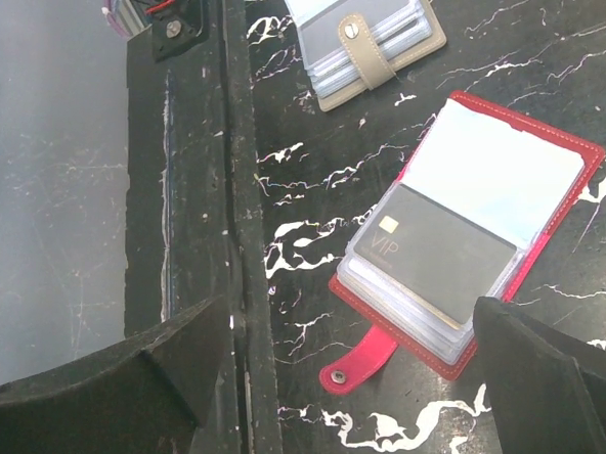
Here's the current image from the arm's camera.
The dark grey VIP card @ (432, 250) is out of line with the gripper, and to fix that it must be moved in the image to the left.
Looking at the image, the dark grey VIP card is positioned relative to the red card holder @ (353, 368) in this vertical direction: up.
